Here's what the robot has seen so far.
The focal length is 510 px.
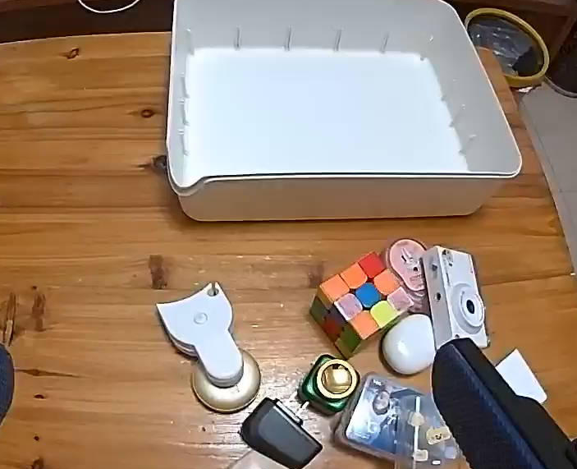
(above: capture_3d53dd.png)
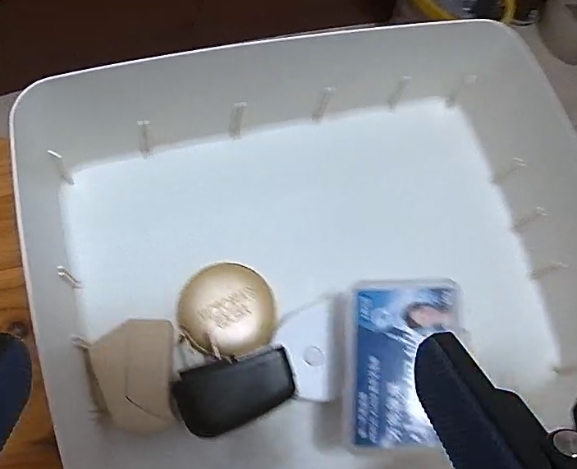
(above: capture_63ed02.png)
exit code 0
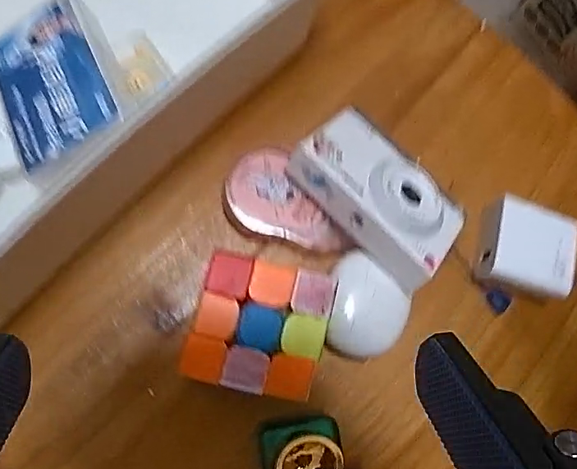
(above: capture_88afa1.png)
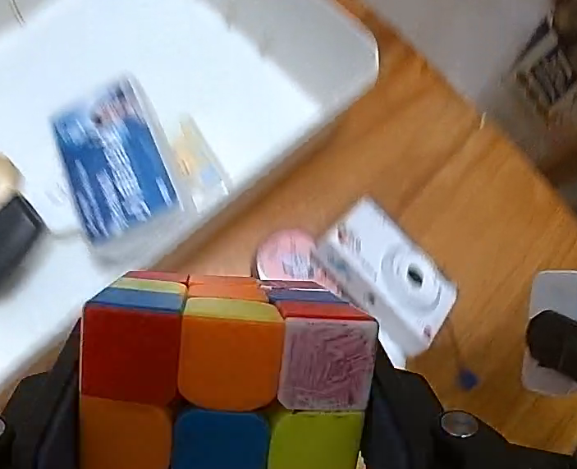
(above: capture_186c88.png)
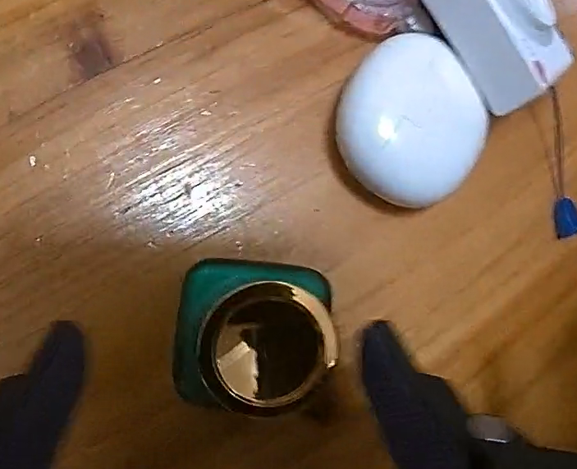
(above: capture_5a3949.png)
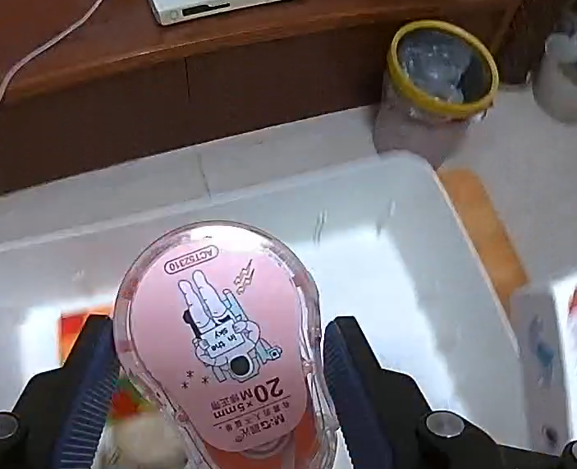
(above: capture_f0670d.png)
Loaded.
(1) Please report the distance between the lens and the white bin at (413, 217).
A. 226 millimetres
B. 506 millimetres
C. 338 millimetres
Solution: C
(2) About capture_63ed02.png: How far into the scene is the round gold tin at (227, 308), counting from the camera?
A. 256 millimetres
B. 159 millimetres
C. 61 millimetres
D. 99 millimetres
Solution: A
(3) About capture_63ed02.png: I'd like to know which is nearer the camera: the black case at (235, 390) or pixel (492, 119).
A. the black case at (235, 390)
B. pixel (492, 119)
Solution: A
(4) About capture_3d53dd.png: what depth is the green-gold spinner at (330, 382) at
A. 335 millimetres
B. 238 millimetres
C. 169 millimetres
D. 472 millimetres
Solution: A
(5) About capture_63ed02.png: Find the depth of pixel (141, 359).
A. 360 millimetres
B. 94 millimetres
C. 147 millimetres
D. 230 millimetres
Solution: D
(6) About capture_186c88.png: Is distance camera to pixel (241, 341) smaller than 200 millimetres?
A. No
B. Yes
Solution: B
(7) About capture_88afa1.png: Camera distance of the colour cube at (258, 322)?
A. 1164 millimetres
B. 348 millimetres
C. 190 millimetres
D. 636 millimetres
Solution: C
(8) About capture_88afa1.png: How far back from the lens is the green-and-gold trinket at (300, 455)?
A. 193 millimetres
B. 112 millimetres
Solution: A
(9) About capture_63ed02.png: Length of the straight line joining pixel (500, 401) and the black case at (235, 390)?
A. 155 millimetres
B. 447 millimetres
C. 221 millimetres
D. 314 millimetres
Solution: A
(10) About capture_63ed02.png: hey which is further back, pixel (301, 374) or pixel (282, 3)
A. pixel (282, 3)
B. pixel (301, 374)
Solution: A
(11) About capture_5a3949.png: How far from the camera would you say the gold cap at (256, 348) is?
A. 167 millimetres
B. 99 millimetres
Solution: B
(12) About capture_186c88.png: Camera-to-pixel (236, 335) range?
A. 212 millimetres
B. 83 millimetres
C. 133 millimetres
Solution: B
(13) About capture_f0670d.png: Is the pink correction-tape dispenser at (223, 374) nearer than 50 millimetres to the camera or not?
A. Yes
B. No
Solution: B
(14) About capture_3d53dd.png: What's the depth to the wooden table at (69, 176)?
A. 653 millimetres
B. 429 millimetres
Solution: B
